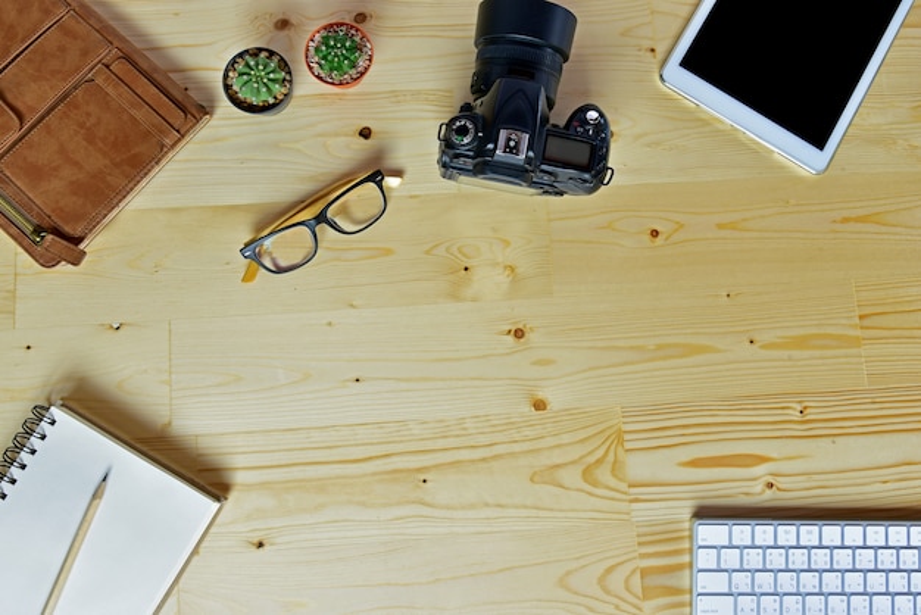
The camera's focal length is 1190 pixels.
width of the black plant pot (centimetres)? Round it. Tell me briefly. Just about 6 cm.
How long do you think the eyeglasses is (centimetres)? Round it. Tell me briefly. Around 16 cm, longest side.
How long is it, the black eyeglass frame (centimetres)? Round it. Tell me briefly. Roughly 13 cm.
